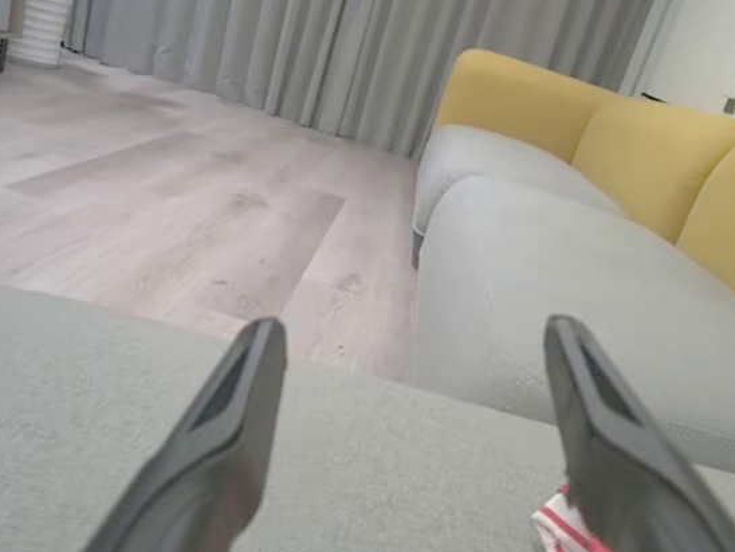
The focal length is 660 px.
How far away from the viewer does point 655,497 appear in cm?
7.0

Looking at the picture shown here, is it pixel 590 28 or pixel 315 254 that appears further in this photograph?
pixel 590 28

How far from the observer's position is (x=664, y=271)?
1.066 m

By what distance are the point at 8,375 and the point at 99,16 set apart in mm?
3835

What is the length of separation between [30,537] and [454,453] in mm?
217

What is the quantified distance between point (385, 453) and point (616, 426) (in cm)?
28.6

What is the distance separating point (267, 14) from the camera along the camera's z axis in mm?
3579

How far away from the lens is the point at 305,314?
1400mm

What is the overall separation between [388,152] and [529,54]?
93.5cm

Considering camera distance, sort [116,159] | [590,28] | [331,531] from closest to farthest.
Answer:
1. [331,531]
2. [116,159]
3. [590,28]

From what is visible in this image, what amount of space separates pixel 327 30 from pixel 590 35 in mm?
1423

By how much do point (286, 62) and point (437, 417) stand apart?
350.2cm

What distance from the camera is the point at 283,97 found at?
370.6 centimetres

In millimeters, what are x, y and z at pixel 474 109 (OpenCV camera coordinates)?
(461, -719, 2819)

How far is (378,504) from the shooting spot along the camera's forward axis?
0.307 metres

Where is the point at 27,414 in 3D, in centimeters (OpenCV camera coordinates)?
(-15.8, 6.5, 31.2)

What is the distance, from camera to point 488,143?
2.315 meters

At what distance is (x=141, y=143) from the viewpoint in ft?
7.636

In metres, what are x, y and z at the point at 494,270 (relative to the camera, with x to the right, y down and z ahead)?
(0.174, -0.008, 0.894)

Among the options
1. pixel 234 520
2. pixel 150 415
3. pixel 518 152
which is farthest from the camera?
pixel 518 152

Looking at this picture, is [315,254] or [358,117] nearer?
[315,254]

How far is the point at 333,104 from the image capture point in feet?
12.140

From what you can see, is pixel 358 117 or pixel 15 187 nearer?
pixel 15 187
